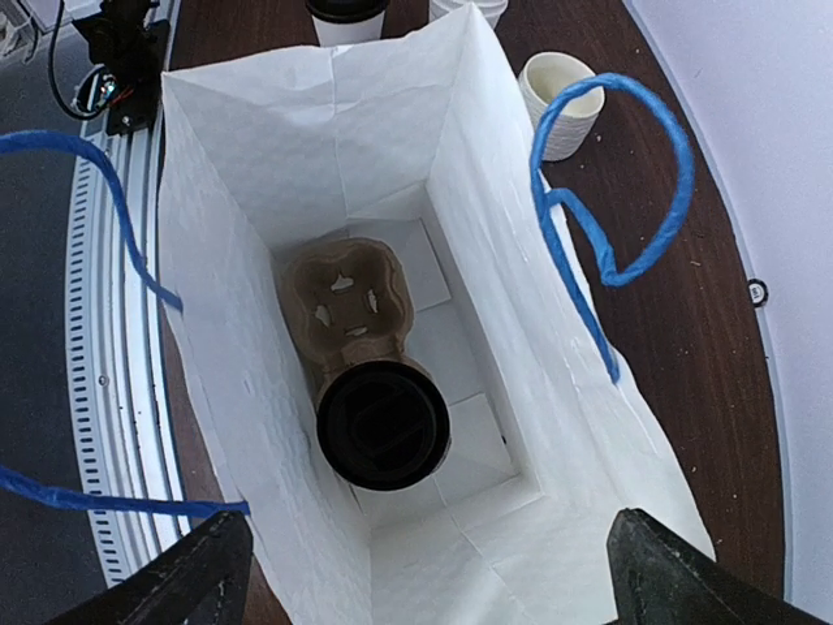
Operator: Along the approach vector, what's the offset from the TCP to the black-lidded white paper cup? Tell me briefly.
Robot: Close to 39.1 centimetres.
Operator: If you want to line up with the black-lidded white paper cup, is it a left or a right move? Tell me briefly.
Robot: Hmm, left.
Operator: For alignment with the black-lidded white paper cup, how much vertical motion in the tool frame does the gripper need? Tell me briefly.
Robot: Around 19.9 centimetres up, I think.
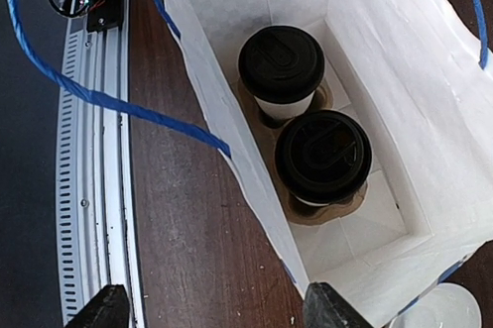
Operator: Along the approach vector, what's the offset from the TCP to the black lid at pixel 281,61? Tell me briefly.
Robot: Close to 25.8 centimetres.
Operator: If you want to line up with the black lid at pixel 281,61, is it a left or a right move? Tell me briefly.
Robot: Hmm, right.
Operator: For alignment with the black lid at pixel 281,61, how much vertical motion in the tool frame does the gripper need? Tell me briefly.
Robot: Around 1.4 centimetres up, I think.
